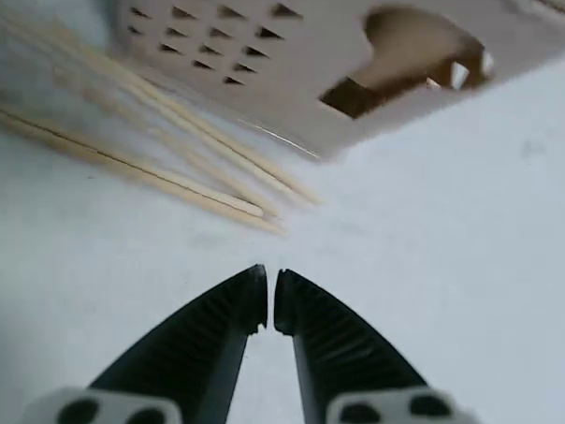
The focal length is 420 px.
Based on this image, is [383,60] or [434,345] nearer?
[383,60]

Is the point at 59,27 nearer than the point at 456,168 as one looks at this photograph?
Yes

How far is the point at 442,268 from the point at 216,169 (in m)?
0.167

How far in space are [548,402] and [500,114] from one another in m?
0.221

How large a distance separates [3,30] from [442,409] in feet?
0.757

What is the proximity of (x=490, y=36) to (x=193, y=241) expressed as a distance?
6.26 inches

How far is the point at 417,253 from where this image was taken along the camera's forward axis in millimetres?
279

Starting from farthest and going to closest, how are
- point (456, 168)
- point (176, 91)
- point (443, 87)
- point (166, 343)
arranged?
point (456, 168) → point (176, 91) → point (443, 87) → point (166, 343)

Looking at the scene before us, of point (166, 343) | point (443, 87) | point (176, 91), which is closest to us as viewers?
point (166, 343)

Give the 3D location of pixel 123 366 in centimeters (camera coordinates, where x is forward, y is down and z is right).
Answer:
(8.7, 3.2, -3.3)

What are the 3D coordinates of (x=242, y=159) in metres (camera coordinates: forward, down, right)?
(0.235, -0.029, -0.022)

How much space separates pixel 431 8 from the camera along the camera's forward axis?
123mm

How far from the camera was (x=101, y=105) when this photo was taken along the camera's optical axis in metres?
0.208

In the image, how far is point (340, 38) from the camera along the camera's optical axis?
148 millimetres

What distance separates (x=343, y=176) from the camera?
262 millimetres

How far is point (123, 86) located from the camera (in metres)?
0.213

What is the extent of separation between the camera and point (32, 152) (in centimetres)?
19.4

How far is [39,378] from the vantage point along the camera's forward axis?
187 mm

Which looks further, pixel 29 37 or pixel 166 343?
pixel 29 37

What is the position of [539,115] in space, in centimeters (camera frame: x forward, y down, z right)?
(34.8, -8.0, 21.3)

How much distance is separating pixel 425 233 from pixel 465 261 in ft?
0.130

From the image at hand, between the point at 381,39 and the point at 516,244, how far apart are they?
237 millimetres

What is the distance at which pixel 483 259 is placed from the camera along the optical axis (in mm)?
302
